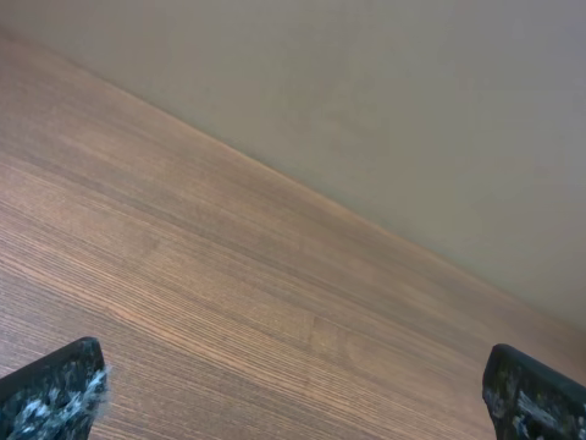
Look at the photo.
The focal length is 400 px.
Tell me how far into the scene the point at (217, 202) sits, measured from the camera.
~47.3 centimetres
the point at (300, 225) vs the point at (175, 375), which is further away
the point at (300, 225)
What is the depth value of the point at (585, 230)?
~64.6 centimetres
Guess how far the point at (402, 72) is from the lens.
~55.9 centimetres
